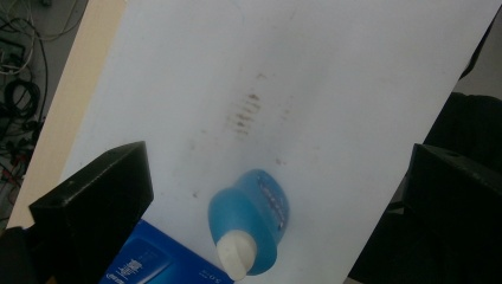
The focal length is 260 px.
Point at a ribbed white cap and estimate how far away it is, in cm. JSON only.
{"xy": [236, 245], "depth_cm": 20.1}
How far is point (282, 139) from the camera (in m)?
0.381
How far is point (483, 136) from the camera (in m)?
0.398
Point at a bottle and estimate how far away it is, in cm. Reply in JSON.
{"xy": [248, 207], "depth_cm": 23.6}
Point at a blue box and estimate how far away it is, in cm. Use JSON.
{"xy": [154, 260], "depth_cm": 35.3}
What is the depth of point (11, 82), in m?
1.407
